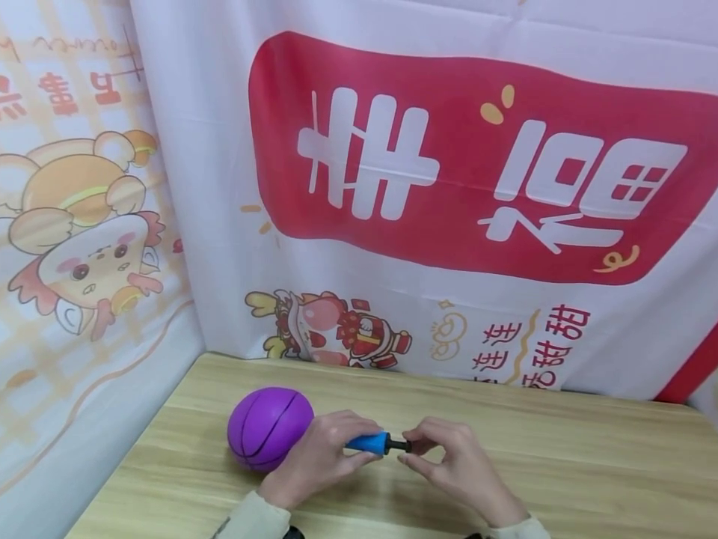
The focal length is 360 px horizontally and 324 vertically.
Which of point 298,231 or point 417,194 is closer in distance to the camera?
point 417,194

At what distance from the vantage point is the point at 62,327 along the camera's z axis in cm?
46.4

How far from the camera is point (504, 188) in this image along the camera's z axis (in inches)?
20.19

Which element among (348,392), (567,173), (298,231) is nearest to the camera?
(567,173)

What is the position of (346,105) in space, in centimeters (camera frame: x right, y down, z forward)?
(-1.7, -23.8, 46.8)

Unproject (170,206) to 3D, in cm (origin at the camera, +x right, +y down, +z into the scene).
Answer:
(-31.4, -11.6, 59.5)

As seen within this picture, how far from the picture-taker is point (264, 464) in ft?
1.658

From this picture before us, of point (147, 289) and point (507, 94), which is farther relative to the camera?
point (147, 289)

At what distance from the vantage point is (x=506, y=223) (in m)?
0.538

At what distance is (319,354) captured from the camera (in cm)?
76.4

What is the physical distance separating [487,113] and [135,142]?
489 mm

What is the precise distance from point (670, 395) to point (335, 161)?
80.7 cm

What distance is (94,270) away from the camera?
0.509 metres

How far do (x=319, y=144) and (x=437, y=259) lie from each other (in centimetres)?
27.1

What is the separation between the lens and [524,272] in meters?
0.591

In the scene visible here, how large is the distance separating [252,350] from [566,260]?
628 millimetres

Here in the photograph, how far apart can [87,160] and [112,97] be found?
190mm

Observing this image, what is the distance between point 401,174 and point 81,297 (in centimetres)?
48.5

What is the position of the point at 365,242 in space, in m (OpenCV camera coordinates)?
(0.011, -0.049, 0.590)

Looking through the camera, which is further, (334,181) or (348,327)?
(348,327)

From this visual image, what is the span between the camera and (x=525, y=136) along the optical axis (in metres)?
0.476

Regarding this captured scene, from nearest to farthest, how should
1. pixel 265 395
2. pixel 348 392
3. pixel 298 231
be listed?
pixel 265 395, pixel 298 231, pixel 348 392

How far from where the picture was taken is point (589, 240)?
1.797 ft
